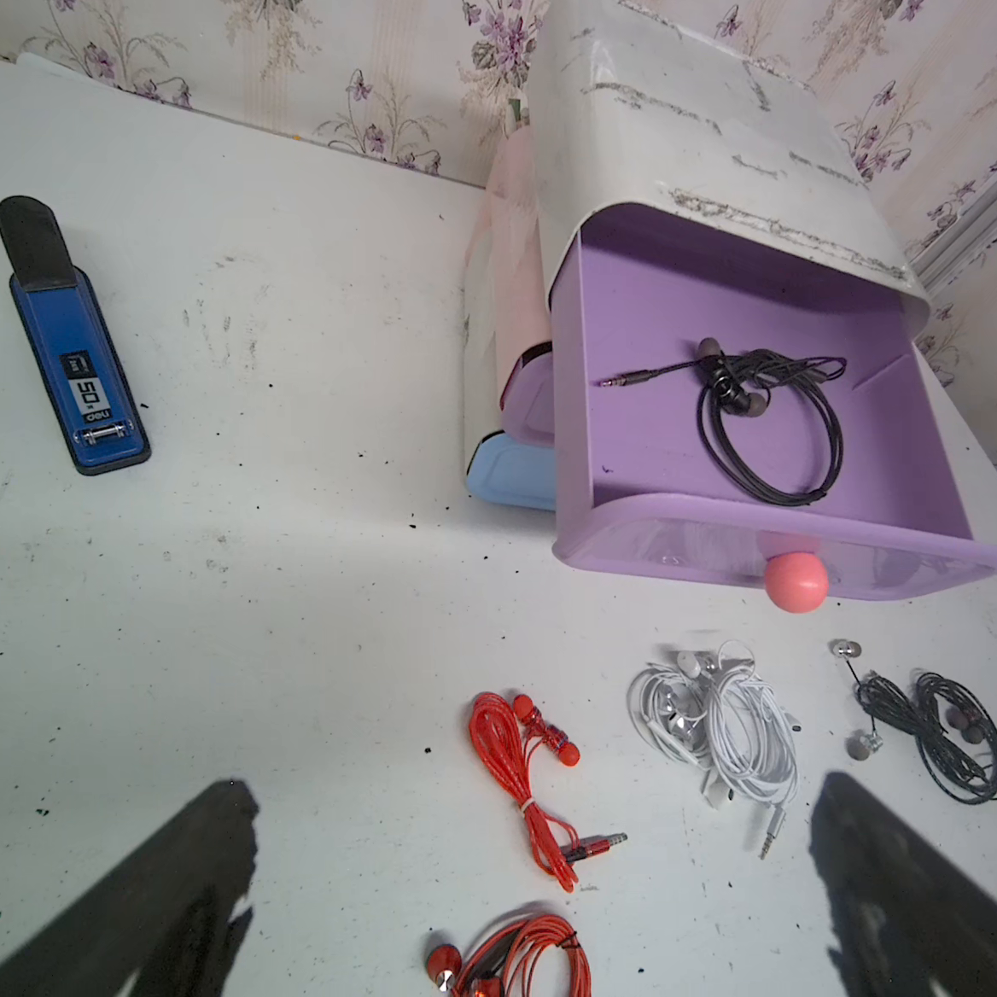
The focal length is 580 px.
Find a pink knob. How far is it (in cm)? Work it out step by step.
Location: (796, 575)
Opposite edges: (765, 587), (828, 579)
Size in the image = √((828 - 765)² + (587 - 579)²) = 64 px
Physical size ≈ 2.4 cm
Distance from the camera = focal length × physical size / size in the image = 580 × 2.4 / 64 = 21.8 cm
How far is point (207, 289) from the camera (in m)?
0.415
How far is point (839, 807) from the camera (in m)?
0.089
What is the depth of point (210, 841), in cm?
8.3
